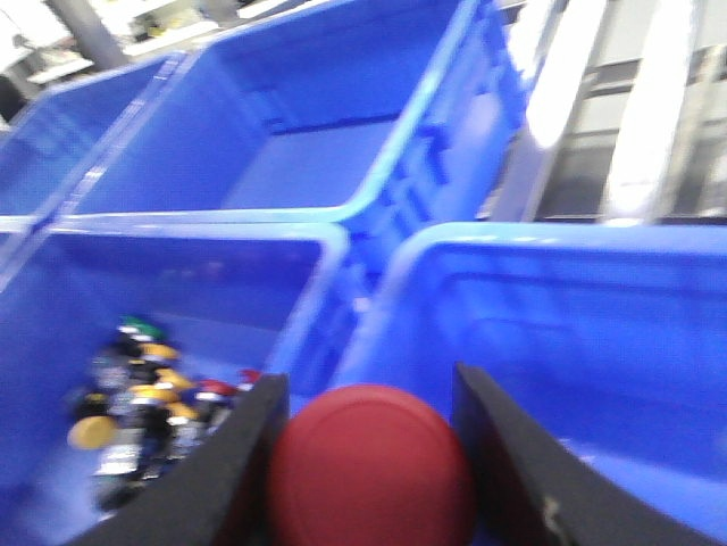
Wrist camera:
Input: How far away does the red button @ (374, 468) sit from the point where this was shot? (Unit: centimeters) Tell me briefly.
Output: Measured from the camera, the red button @ (374, 468) is 9.6 centimeters away.
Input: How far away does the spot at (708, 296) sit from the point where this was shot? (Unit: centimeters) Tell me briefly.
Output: Measured from the camera, the spot at (708, 296) is 26.6 centimeters away.
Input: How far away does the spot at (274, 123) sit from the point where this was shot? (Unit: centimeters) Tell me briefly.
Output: Measured from the camera, the spot at (274, 123) is 82.7 centimeters away.
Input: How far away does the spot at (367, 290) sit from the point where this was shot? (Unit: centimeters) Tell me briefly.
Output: Measured from the camera, the spot at (367, 290) is 39.8 centimeters away.
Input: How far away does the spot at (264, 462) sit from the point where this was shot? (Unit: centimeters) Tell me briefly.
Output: Measured from the camera, the spot at (264, 462) is 9.4 centimeters away.
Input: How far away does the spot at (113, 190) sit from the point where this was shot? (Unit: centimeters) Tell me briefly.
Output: Measured from the camera, the spot at (113, 190) is 66.3 centimeters away.
